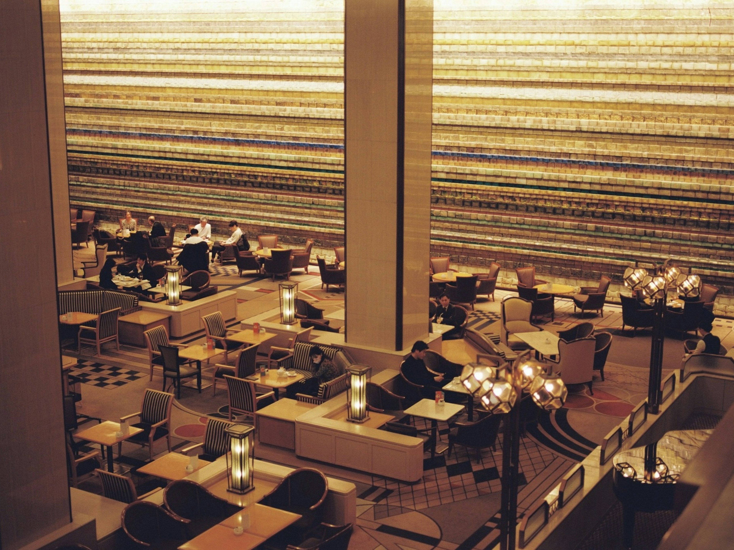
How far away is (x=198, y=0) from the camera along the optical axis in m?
17.6

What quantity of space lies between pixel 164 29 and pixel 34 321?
45.6 feet

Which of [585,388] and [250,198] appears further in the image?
[250,198]

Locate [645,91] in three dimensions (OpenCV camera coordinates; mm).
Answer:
(4361, -2875, 13292)

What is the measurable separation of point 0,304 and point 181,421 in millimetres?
4136

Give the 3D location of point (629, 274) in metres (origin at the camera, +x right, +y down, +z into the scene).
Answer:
(2.62, -0.01, 8.46)

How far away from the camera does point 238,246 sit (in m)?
16.8

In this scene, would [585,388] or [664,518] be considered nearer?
[664,518]

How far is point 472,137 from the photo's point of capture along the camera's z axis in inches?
589

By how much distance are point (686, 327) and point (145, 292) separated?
8.17 metres

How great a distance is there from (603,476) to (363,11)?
5438 millimetres

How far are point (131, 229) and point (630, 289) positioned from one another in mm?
12024

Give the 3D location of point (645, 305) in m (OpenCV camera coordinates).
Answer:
(4.08, 0.44, 12.44)

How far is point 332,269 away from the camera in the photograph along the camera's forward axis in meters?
14.8

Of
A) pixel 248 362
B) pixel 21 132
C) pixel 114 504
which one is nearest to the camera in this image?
pixel 21 132

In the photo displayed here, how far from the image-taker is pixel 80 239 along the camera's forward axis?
18806 millimetres

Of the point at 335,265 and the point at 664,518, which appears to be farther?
the point at 335,265

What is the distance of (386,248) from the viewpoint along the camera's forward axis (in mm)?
9580

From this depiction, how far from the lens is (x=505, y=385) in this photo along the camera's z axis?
4669mm

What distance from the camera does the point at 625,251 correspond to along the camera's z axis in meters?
13.9

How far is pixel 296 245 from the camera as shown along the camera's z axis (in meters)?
17.6

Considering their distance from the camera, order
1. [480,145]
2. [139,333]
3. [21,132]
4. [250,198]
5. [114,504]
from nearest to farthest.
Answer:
[21,132]
[114,504]
[139,333]
[480,145]
[250,198]

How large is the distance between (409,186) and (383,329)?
167 cm
